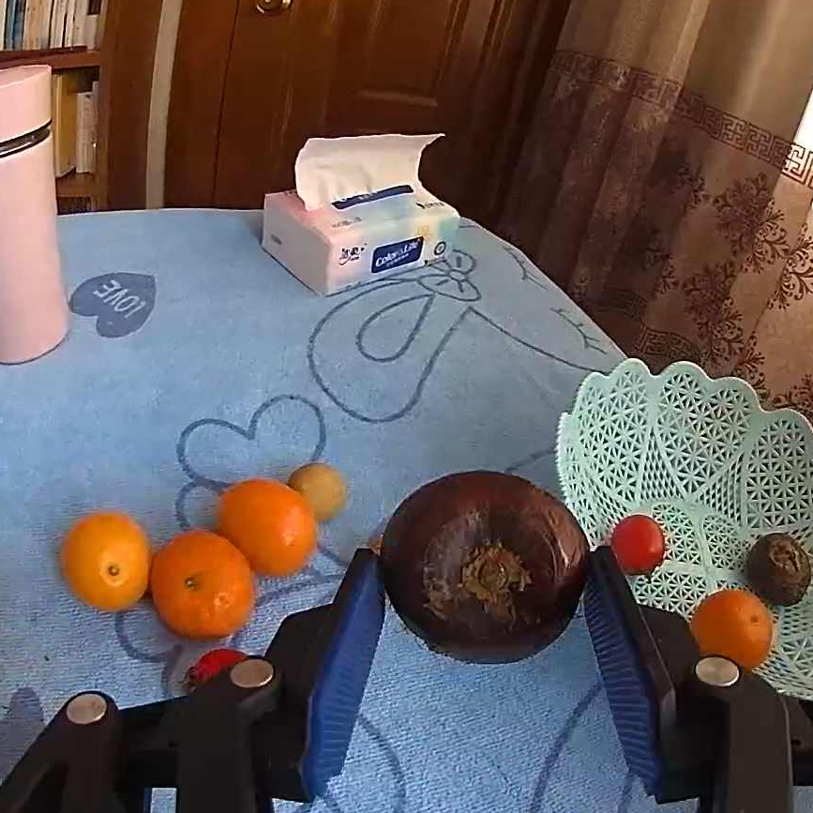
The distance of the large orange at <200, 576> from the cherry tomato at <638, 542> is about 0.185m.
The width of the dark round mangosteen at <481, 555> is 0.041m.
